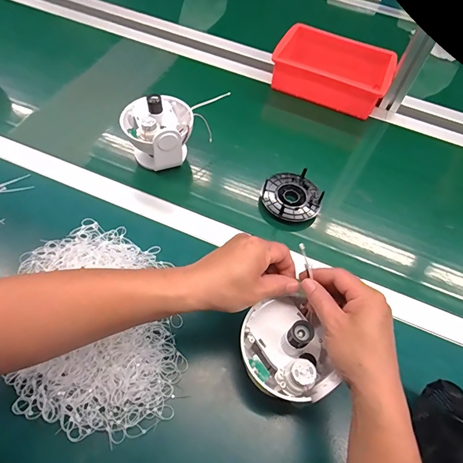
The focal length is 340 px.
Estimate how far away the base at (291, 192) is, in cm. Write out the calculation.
Endpoints: (259, 197), (323, 196)
True size ~ 11.1 cm
Size in pixels = sqrt((323 - 259)**2 + (197 - 196)**2) = 64 px
Distance from the camera = focal length * true size / size in pixels = 340 * 11.1 / 64 = 59.0 cm
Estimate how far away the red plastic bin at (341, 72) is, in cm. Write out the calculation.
Endpoints: (273, 51), (388, 89)
True size ~ 26.9 cm
Size in pixels = sqrt((388 - 273)**2 + (89 - 51)**2) = 121 px
Distance from the camera = focal length * true size / size in pixels = 340 * 26.9 / 121 = 75.6 cm
